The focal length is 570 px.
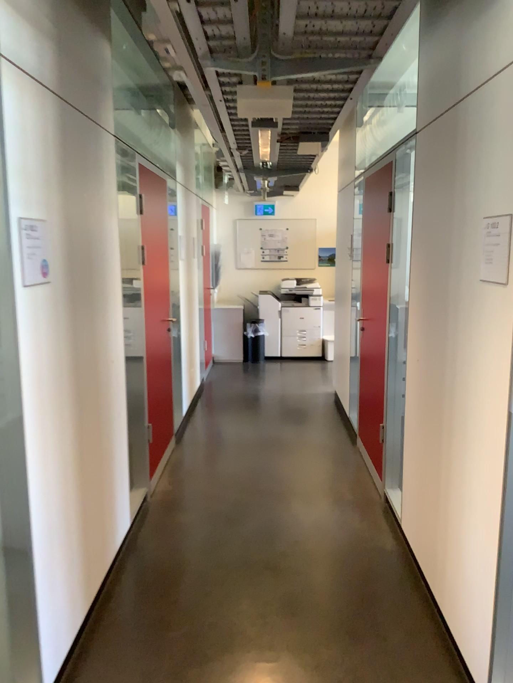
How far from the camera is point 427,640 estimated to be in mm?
2338

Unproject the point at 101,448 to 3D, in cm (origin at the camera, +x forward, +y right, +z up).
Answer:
(260, -70, -52)

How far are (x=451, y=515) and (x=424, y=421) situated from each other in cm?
52

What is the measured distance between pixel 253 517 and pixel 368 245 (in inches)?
71.7

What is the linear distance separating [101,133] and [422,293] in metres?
1.66

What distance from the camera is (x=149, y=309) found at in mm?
3504

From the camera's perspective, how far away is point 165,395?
12.2 ft

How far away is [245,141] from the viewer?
3.78 meters

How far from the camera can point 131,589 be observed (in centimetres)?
269

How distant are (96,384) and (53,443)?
1.90 ft

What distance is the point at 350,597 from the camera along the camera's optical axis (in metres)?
2.62

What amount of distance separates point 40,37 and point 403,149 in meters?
1.86

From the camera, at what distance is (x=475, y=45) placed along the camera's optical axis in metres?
1.95

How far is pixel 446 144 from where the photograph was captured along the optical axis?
91.3 inches

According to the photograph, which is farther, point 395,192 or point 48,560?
point 395,192

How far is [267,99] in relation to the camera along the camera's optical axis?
8.76 ft

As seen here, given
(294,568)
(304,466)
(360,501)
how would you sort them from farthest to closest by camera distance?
(304,466) → (360,501) → (294,568)

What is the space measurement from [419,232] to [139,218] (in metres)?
1.65

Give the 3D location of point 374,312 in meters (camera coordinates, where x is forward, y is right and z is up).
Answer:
(3.66, 0.76, 0.14)

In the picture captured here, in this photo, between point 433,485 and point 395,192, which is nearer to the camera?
point 433,485

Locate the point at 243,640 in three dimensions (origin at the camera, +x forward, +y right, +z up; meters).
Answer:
(2.35, -0.05, -1.26)

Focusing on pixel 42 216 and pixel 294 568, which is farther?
pixel 294 568

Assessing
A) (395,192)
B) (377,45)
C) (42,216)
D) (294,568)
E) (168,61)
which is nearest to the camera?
(42,216)
